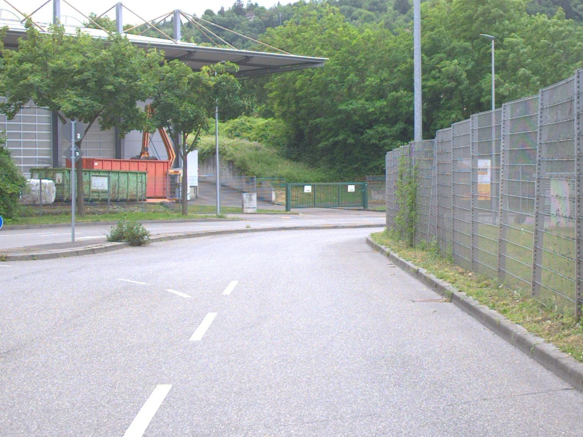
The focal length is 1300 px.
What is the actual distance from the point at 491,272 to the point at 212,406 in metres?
10.8

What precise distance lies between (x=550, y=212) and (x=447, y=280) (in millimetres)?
5061

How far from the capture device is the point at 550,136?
49.3 ft

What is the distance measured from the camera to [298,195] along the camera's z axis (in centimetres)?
7561

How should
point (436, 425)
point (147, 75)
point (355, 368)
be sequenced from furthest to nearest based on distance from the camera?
point (147, 75), point (355, 368), point (436, 425)

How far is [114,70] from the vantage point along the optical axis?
56769mm

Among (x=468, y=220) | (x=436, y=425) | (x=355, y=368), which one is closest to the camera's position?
(x=436, y=425)

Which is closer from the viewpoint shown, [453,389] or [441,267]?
[453,389]

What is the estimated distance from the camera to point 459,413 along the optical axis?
8944mm

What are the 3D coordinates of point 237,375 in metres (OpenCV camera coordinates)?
(-0.44, 1.27, 10.65)

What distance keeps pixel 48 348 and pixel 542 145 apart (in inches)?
262

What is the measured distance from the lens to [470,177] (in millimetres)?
22032

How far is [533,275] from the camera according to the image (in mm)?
16034

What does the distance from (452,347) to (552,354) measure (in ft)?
4.90

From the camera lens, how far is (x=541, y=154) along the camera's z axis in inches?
619

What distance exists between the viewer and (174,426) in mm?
8406

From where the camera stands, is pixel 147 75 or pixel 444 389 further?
pixel 147 75

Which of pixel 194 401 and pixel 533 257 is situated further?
pixel 533 257

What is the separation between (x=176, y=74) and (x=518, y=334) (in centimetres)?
5434

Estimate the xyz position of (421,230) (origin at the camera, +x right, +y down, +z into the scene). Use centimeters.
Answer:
(307, 28, 3081)

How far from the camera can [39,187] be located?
56.2 m

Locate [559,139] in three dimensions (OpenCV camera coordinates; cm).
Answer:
(304, -88, 1472)

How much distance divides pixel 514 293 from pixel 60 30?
188 feet
